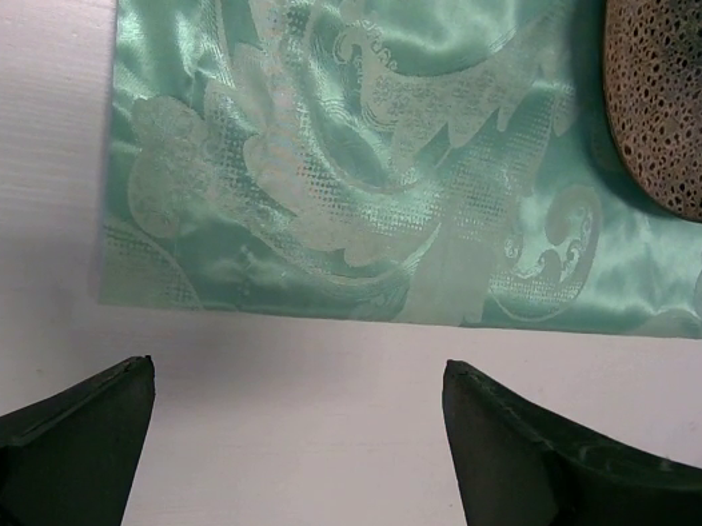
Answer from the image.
What direction, left or right, puts the gripper in line with the cloth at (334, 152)? Answer in a sentence. -> To reach the cloth, the hand has to go right.
Is the speckled brown plate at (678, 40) positioned to the left or right of the gripper in this frame? Answer in a sentence. -> The speckled brown plate is positioned to the gripper's right.
Measured only along the gripper's pointing direction, how far away from the fingertips is the speckled brown plate? [cm] Round it. Answer in a sentence. -> The gripper's remaining advance to be level with the speckled brown plate is 17 cm.
